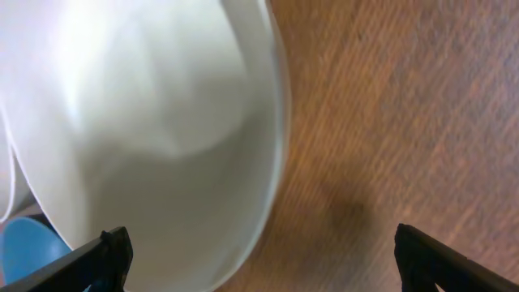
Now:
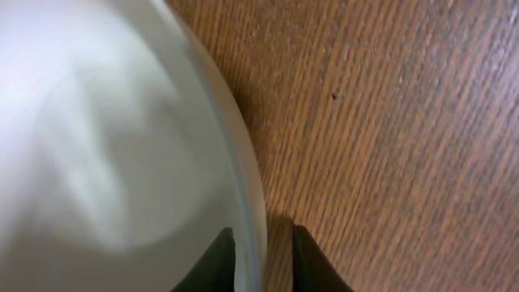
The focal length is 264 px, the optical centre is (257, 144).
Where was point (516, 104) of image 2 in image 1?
[516, 49]
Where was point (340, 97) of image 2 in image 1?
[364, 38]
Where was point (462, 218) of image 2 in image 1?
[451, 146]
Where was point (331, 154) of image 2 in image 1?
[351, 86]
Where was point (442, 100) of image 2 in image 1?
[451, 43]
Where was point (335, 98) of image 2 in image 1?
[360, 38]
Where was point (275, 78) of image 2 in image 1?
[313, 19]
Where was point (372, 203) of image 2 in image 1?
[379, 130]
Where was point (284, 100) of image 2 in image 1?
[318, 38]
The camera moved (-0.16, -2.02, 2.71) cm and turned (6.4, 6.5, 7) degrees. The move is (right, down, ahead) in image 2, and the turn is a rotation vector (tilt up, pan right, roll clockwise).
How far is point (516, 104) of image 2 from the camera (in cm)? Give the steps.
Match in image 1: (516, 49)
Lens distortion: small
Without the rotation = (516, 49) rotated by (-6.4, -6.5, -7) degrees = (446, 63)
Shift in x = 446 − 516 = -70 px
Pixels from centre = 446 − 257 = 189 px
Depth = (focal length × move right − pixels from centre × move ahead) ÷ shift = (264 × (-0.16) − 189 × 2.71) ÷ (-70) = (-42.24 − 512.19) ÷ (-70) = -554.43 ÷ (-70) = 7.9 cm
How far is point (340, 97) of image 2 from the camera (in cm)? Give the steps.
Match in image 1: (364, 38)
Lens distortion: small
Without the rotation = (364, 38) rotated by (-6.4, -6.5, -7) degrees = (316, 64)
Shift in y = 64 − 97 = -33 px
Pixels from centre = 64 − 144 = -80 px
Depth = (focal length × move down − pixels from centre × move ahead) ÷ shift = (264 × (-2.02) − (-80) × 2.71) ÷ (-33) = (-533.28 − (-216.8)) ÷ (-33) = -316.48 ÷ (-33) = 9.6 cm
